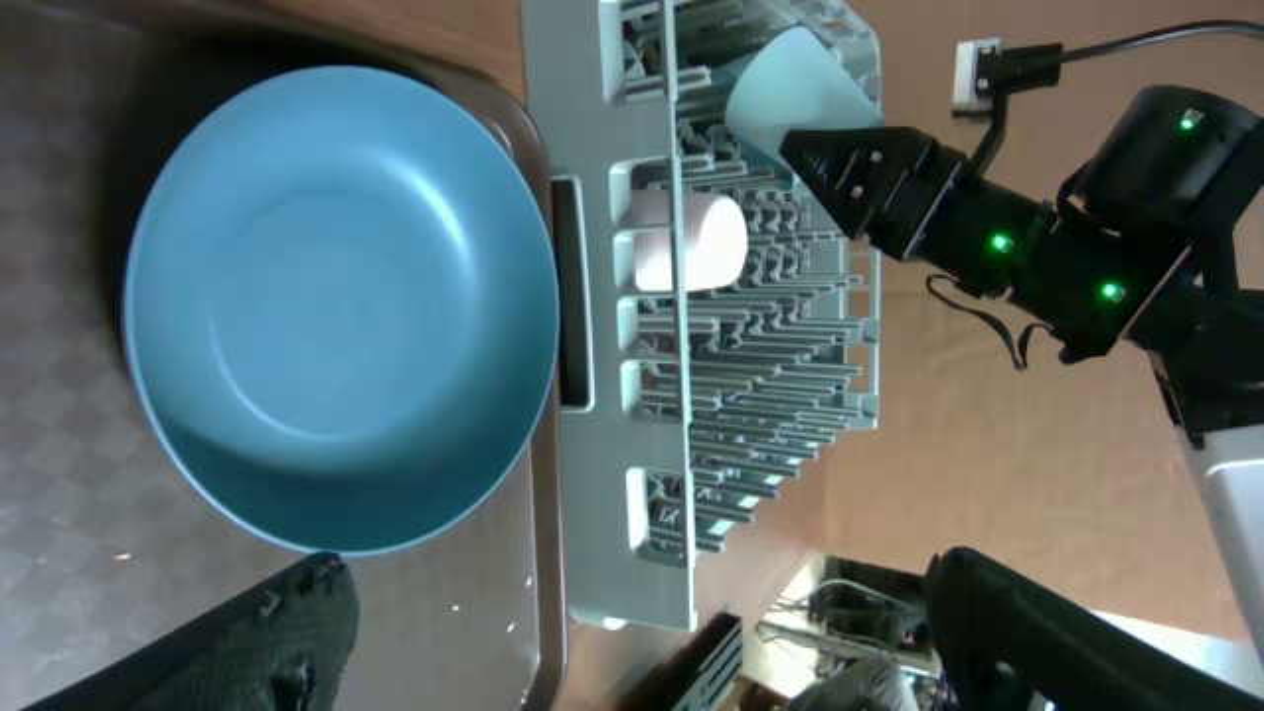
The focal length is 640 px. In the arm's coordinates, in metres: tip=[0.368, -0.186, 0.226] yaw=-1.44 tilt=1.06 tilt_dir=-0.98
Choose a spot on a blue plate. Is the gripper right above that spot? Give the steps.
Blue plate: pixel (340, 297)
Spot straight below the gripper: (63, 427)
Error right in the image ≈ 0.102 m
Error up in the image ≈ 0.048 m
Image right, in the arm's axes = (cos(yaw), sin(yaw)) = (cos(-1.44), sin(-1.44)) = (0.130, -0.991)
Image up, in the arm's axes = (-sin(yaw), cos(yaw)) = (0.991, 0.130)
Move = error right × image right + error up × image up = 0.102 × (0.130, -0.991) + 0.048 × (0.991, 0.130) = (0.061, -0.095) m
Goal = tip + move = (0.368, -0.186) + (0.061, -0.095) = (0.429, -0.281) m
Length of the move = √(0.061² + (-0.095)²) = 0.113 m
Lined up (within 0.02 m)? 0.113 ≥ 0.02, so no
